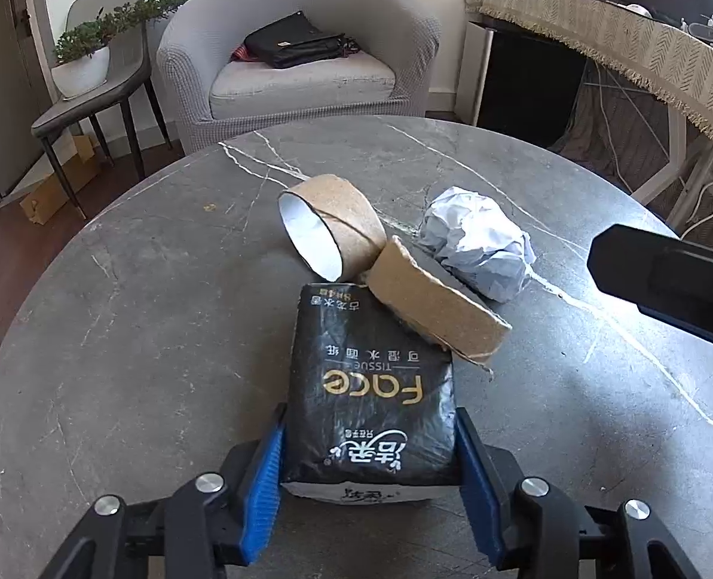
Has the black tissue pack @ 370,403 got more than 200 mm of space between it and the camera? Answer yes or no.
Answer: No
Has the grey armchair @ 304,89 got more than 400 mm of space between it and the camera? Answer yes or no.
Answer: Yes
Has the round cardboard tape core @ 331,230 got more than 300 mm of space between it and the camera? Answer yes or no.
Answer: No
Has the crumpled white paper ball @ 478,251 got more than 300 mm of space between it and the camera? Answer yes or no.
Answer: No
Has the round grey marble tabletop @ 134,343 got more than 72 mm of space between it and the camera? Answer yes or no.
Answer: Yes
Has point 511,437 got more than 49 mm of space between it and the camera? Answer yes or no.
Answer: Yes
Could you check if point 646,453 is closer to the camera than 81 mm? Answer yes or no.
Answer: No
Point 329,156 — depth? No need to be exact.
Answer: Point 329,156 sits about 240 mm away.
